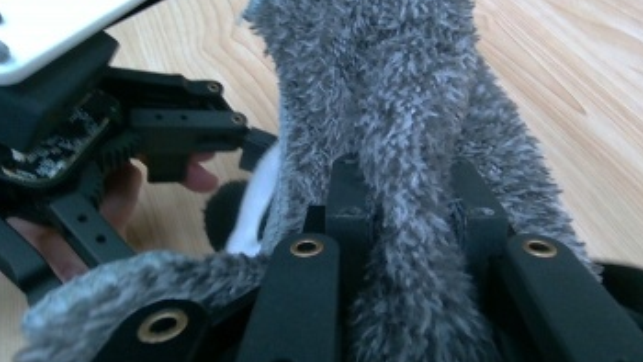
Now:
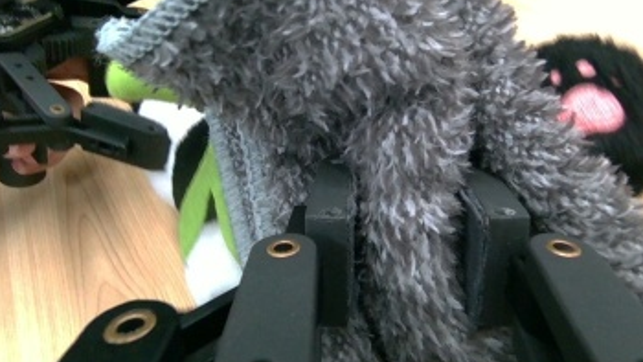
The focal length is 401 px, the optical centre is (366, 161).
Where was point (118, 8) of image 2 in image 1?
[185, 88]
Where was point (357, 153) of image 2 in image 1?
moved
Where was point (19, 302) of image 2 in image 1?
out of view
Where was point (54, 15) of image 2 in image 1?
[111, 120]
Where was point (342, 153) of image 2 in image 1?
moved
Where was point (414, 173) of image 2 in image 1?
moved
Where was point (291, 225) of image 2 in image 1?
on the gripper
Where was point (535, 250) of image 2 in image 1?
on the gripper
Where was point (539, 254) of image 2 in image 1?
on the gripper
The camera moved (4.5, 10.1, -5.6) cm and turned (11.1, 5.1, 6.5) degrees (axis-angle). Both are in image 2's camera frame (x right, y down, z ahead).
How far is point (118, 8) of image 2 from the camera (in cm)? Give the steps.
Match in image 1: (185, 88)
Lens distortion: small
With the camera's turn undone = (185, 88) rotated by (-11.1, -5.1, -6.5) degrees = (140, 188)
Disparity in y = 188 - 8 = 180 px
Pixels from centre = 188 - 161 = 27 px
Depth = (focal length * move down - pixels from centre * move ahead) / disparity = (401 * 10.1 - 27 * (-5.6)) / 180 = (4050.1 - (-151.2)) / 180 = 4201.3 / 180 = 23.3 cm
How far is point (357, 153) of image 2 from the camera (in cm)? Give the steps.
Match in image 1: it moved, so can't triangulate
Depth by eye ≈ 8.8 cm
